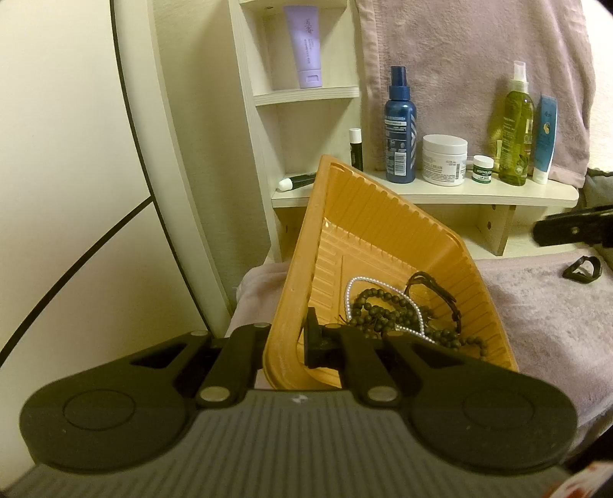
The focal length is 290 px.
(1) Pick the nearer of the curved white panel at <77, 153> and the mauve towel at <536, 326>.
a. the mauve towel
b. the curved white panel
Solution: a.
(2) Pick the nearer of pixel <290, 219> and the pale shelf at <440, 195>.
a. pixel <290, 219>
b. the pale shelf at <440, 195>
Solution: b.
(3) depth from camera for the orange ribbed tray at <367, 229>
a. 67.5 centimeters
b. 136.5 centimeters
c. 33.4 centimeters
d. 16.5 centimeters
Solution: c.
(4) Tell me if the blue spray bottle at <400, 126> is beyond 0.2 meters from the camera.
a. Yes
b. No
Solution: a.
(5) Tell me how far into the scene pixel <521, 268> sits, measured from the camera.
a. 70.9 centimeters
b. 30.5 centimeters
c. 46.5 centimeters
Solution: b.
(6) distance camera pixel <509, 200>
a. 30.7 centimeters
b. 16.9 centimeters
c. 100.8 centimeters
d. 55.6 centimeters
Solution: a.
